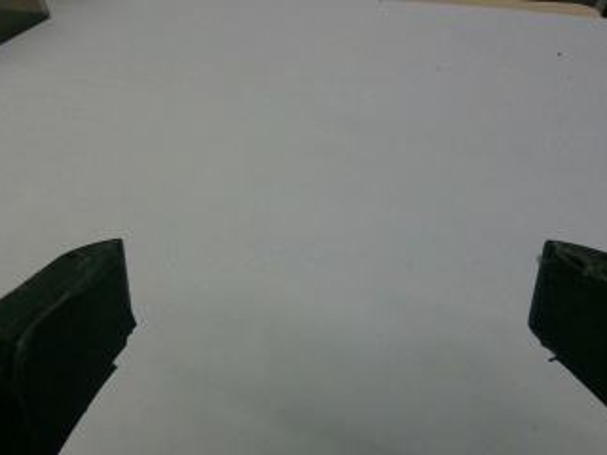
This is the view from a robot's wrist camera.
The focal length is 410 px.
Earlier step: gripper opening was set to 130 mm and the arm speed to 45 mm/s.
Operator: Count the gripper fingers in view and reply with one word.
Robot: Two
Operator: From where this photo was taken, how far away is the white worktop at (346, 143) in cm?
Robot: Maybe 23.3 cm.
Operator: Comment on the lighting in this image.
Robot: The lighting is dim and a bit dull, leaving the dark parts with little detail.
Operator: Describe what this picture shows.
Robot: Two dark gripper fingers with rough edges reach in from the left and right over a mostly bare, pale surface.
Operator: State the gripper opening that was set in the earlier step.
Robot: 130 mm
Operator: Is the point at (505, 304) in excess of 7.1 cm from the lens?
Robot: yes
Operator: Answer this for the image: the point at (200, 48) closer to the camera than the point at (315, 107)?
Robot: no
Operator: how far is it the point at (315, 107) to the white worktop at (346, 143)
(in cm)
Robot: Roughly 4.3 cm in a straight line.
